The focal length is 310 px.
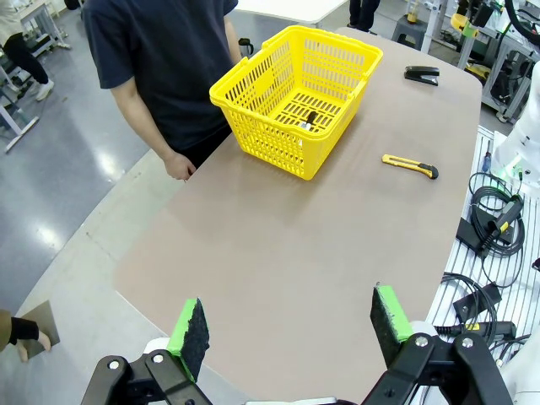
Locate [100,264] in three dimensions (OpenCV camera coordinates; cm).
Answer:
(-95.8, 34.1, 154.3)

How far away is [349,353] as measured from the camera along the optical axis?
1.596 feet

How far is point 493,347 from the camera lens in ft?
1.742

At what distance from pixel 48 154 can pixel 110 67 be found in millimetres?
2072

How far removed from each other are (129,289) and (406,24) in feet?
8.271

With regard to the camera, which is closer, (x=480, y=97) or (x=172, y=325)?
(x=172, y=325)

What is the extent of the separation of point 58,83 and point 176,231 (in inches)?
129.81

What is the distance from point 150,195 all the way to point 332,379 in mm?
1573

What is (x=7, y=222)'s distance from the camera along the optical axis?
1755 mm

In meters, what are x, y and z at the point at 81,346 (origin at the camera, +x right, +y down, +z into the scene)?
(-1.006, 0.761, 1.300)

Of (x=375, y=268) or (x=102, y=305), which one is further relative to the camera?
(x=102, y=305)

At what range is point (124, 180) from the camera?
1.830 meters

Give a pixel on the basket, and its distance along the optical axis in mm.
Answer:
(254,80), 663 mm

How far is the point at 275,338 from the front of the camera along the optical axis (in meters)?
0.510

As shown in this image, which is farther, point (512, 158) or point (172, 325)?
point (512, 158)

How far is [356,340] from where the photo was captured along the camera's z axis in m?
0.497

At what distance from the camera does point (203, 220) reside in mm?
640

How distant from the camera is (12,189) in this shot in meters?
1.925
